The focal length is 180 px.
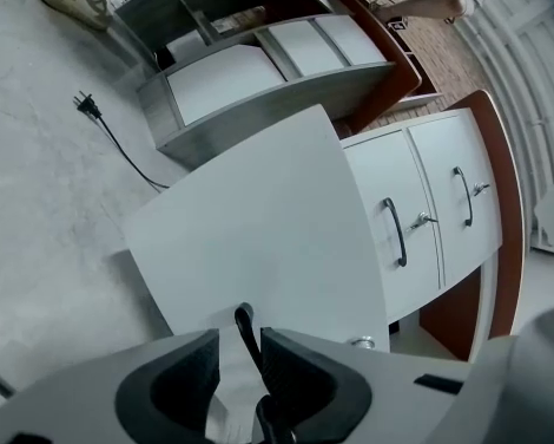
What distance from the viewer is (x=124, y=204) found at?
0.204m

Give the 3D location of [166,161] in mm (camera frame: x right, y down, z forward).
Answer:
(-285, -171, 411)

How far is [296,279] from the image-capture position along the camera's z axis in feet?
0.344

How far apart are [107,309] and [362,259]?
23.2cm

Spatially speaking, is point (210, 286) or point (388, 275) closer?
point (210, 286)

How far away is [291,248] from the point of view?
10.3 centimetres

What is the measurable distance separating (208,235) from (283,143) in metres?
0.072

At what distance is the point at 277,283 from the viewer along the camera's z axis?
4.20 inches

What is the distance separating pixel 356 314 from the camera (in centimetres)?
10.3

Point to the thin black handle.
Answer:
[245, 332]

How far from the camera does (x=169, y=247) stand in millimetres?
114

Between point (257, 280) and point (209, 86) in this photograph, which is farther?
point (209, 86)

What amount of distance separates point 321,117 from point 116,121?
0.385m

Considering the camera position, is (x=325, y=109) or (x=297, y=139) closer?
(x=297, y=139)

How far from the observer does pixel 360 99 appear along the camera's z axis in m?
0.609

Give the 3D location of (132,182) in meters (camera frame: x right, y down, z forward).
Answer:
(-0.239, -0.074, 0.240)

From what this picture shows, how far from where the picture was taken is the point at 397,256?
0.280 meters

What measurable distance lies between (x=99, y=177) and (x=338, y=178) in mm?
282
